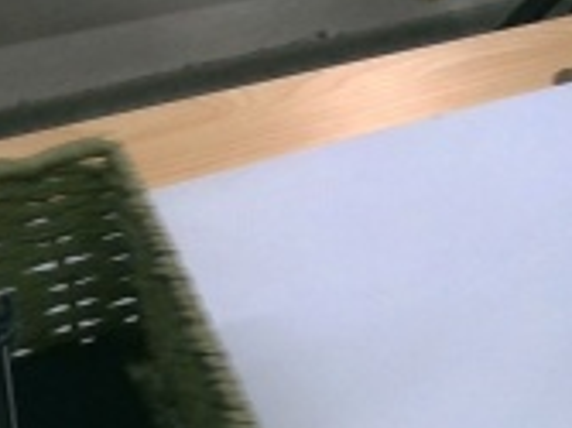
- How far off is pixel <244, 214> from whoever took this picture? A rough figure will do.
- 16 inches
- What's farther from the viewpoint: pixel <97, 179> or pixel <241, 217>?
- Pixel <241, 217>
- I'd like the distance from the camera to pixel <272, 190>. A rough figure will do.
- 17 inches
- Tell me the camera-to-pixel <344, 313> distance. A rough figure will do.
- 14 inches
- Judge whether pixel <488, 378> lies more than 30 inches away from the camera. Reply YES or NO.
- NO
